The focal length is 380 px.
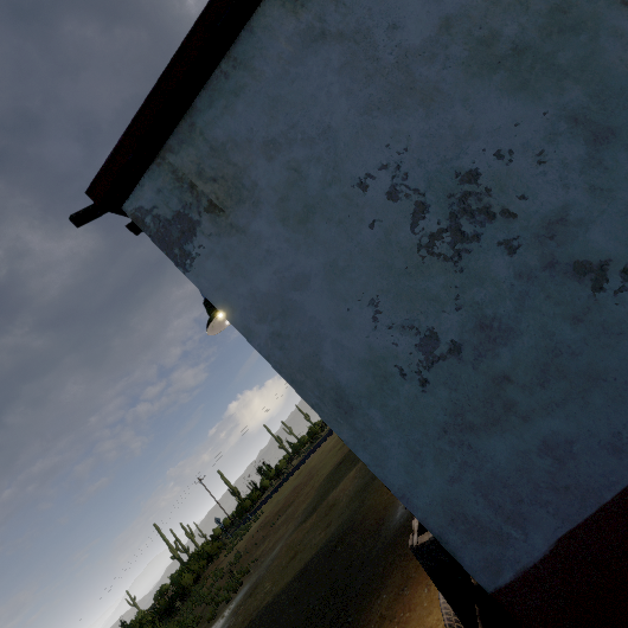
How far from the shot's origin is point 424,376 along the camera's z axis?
2.08 meters

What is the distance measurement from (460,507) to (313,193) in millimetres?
1867

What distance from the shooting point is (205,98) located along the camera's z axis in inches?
93.9

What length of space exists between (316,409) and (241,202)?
4.43 feet

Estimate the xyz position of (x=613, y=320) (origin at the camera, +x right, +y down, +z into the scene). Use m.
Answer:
(1.37, 0.02, 1.84)

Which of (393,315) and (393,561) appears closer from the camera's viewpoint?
(393,315)

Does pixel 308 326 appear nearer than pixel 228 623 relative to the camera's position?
Yes

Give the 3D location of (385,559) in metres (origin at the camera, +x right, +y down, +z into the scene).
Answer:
(1.04, 3.63, 5.91)

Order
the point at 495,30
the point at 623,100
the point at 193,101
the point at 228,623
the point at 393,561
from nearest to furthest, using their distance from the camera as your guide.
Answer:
the point at 623,100, the point at 495,30, the point at 193,101, the point at 393,561, the point at 228,623

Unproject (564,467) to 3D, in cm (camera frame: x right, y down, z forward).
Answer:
(118, 72, 192)

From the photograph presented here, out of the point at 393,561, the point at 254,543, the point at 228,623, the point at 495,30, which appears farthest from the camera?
the point at 254,543

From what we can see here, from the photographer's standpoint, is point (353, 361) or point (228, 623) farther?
point (228, 623)

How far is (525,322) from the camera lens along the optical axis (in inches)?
76.4

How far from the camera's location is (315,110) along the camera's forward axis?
2188mm

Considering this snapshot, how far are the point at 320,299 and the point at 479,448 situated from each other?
1124 millimetres

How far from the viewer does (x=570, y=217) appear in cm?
187

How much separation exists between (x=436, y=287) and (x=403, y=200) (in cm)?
50

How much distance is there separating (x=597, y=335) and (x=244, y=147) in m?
2.15

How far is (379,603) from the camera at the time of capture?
504 cm

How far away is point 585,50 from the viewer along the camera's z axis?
1.83 m

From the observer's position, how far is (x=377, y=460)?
2.16 meters

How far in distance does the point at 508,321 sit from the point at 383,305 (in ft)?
2.02

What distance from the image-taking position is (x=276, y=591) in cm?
1071
